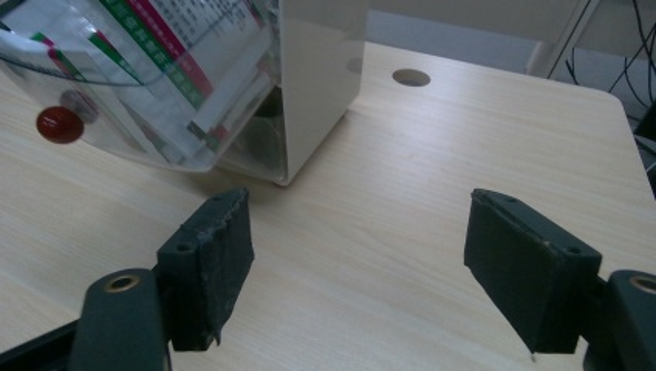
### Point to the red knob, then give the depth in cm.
column 61, row 125, 14.9 centimetres

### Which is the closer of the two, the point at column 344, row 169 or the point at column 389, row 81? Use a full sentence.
The nearer to the camera, of the point at column 344, row 169 and the point at column 389, row 81, is the point at column 344, row 169.

